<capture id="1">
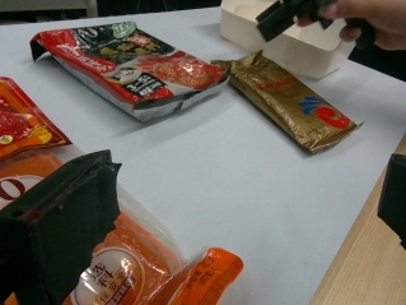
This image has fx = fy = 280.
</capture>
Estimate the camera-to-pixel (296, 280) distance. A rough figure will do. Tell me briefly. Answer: Approximately 18 centimeters.
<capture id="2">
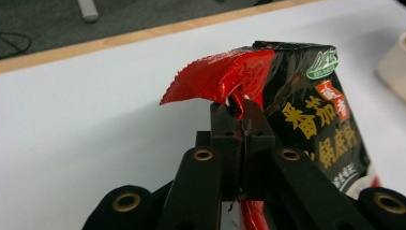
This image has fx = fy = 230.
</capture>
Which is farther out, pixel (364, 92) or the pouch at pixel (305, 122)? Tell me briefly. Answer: Pixel (364, 92) sits farther back.
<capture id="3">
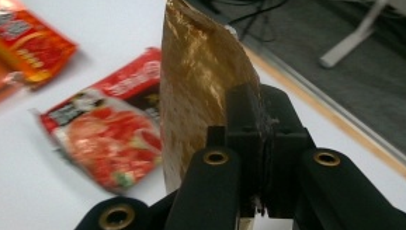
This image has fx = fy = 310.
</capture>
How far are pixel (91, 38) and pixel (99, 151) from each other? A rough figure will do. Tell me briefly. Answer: Around 23 centimeters, point to point.
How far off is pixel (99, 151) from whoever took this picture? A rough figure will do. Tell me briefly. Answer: Looks like 34 centimeters.
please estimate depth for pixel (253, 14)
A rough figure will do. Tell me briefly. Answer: Approximately 163 centimeters.
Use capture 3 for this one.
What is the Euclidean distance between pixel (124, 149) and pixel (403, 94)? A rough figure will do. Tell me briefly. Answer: Somewhere around 155 centimeters.
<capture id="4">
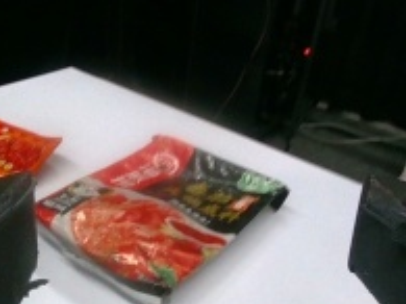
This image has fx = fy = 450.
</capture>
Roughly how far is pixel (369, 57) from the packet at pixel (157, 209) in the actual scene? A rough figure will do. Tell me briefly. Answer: roughly 204 centimeters
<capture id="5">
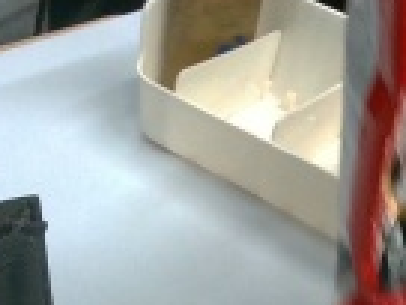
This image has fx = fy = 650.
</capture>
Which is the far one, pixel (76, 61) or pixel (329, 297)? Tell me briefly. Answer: Pixel (76, 61) is farther.
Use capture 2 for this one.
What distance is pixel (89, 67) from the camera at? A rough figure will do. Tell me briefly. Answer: It's 24 centimeters away.
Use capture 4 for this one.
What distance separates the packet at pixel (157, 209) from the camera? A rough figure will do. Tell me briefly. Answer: Depth: 37 centimeters.
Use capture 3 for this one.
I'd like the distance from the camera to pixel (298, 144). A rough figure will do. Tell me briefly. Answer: The camera is 8 centimeters from pixel (298, 144).
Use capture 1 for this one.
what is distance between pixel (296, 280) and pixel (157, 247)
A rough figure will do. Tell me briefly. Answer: It's about 9 centimeters.
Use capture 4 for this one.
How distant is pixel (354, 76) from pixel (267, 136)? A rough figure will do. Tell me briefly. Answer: Around 60 centimeters.
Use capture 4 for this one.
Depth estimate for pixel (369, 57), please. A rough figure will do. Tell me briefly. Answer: 219 centimeters.
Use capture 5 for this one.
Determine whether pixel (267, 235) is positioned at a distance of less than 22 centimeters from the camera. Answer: No
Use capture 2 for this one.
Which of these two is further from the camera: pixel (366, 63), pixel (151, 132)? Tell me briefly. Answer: My answer is pixel (366, 63).
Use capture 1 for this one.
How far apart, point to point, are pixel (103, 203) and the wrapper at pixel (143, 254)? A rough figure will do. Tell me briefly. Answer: roughly 9 centimeters
